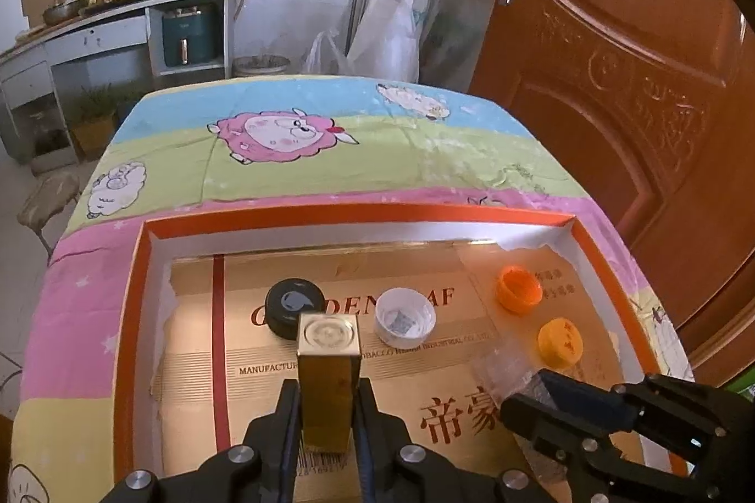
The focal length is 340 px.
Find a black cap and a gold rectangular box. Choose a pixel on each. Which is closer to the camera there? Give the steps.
Black cap: at (293, 296), depth ≈ 16.1 cm
Gold rectangular box: at (329, 348), depth ≈ 9.4 cm
Compare the depths: 9.4 < 16.1
Closer to the camera: gold rectangular box
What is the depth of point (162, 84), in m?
1.147
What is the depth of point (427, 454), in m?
0.079
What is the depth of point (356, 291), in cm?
18.0
